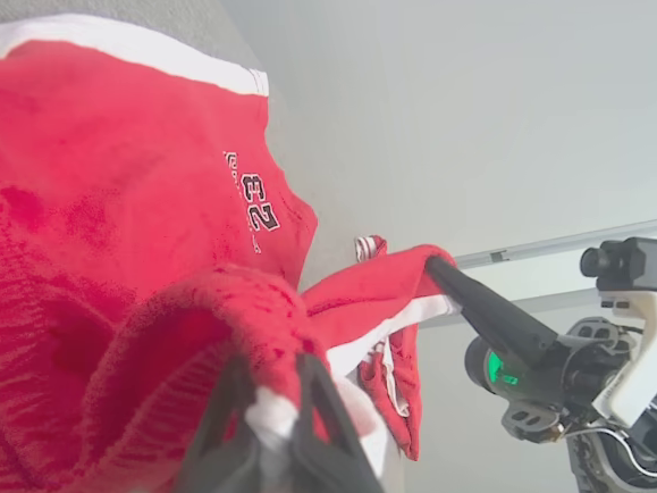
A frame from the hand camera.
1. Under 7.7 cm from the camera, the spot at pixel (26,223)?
no
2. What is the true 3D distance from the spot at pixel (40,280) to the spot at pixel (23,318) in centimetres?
1.1 cm
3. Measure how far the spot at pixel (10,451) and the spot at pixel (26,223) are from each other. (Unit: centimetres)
6.0 cm
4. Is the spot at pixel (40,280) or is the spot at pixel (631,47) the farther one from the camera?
the spot at pixel (631,47)
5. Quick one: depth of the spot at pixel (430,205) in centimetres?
104.2 cm
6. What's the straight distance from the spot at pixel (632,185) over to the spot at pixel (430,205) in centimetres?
32.9 cm
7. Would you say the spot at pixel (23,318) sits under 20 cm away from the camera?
yes
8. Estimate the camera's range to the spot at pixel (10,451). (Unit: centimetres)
11.7 cm
